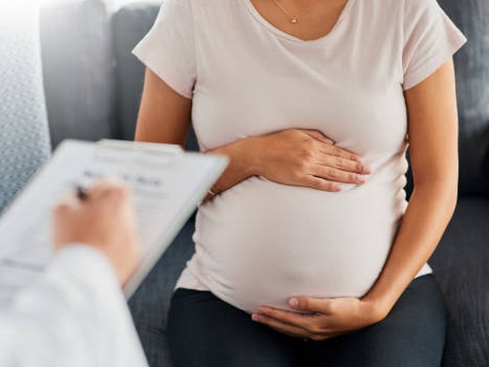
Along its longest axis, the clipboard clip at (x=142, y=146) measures 10cm.
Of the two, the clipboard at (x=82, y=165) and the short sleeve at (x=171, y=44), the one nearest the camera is the clipboard.
